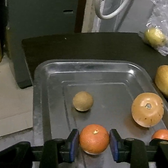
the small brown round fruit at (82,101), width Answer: Best guess: 2.7 cm.
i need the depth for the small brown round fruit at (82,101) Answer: Somewhere near 20.6 cm.
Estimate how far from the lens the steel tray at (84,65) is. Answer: Close to 28.4 cm.
